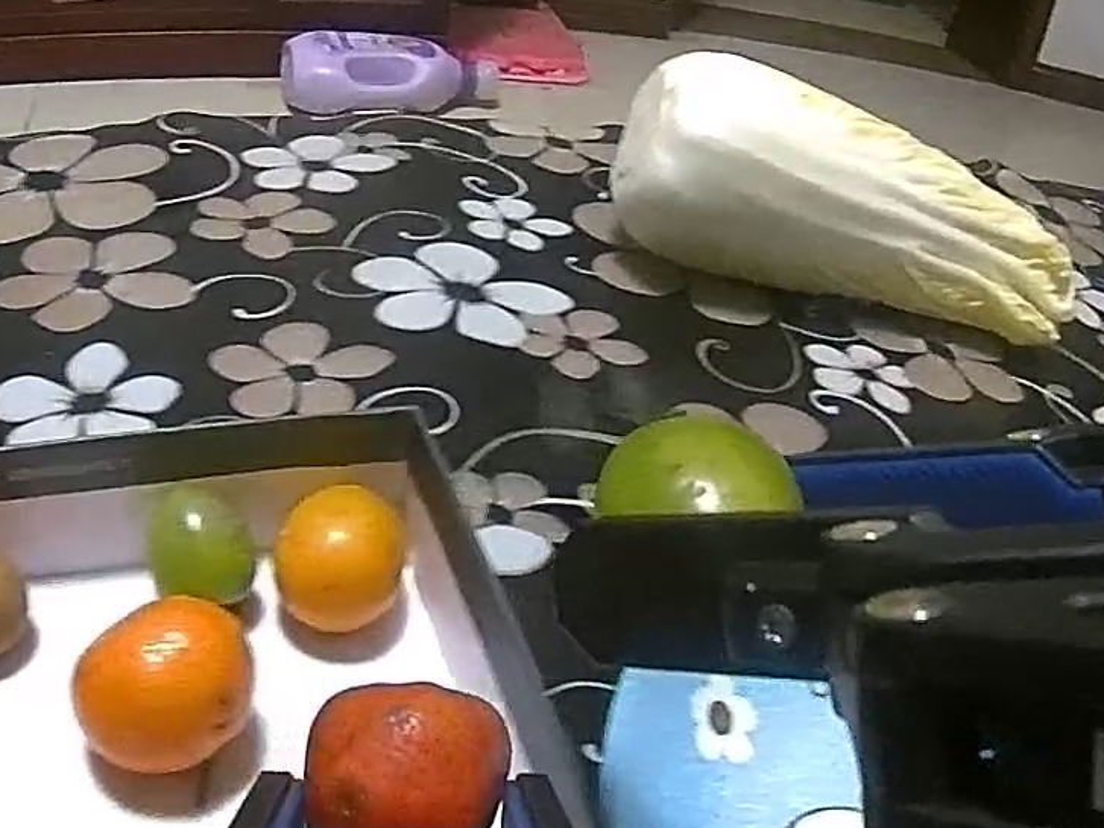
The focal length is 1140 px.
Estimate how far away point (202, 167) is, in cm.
46.8
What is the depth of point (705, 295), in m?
0.432
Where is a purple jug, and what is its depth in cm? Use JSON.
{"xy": [386, 75], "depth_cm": 157.1}
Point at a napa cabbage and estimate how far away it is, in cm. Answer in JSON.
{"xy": [839, 198], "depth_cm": 39.3}
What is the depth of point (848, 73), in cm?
219.1
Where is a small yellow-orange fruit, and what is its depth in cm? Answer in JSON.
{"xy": [340, 556], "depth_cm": 26.4}
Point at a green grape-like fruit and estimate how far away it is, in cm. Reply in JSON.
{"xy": [196, 540], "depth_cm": 26.5}
